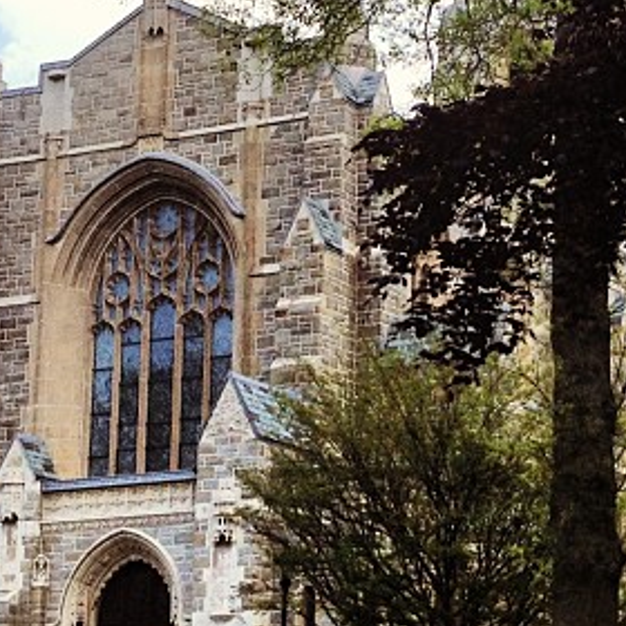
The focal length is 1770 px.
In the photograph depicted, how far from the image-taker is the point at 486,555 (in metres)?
25.4

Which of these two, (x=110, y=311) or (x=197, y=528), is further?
(x=110, y=311)

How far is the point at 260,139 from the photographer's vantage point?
40155 mm

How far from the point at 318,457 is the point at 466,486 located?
230 cm

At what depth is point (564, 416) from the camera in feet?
54.7

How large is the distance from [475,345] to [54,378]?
30443mm

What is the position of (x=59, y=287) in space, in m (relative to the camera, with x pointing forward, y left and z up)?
(41.88, 5.94, 0.59)

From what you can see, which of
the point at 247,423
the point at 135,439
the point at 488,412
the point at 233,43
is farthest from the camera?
the point at 135,439

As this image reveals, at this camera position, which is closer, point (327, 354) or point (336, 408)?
point (336, 408)

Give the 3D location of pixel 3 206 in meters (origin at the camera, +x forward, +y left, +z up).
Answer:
(43.07, 7.43, 2.54)

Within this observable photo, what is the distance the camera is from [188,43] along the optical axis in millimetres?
41720

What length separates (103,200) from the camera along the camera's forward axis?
42.1m

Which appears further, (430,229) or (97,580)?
(97,580)

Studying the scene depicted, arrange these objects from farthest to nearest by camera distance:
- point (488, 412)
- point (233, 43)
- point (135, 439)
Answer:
point (135, 439), point (488, 412), point (233, 43)

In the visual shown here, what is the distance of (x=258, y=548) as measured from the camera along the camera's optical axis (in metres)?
31.8

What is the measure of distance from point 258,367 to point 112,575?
5933 millimetres

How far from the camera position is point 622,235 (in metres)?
10.8

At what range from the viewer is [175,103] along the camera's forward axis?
41.5m

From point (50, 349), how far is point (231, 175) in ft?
19.5

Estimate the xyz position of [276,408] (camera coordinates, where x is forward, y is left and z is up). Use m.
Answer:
(33.12, 0.69, -1.78)

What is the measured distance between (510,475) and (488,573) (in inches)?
57.2

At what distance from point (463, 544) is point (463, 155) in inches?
583

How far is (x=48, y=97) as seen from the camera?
43033 mm
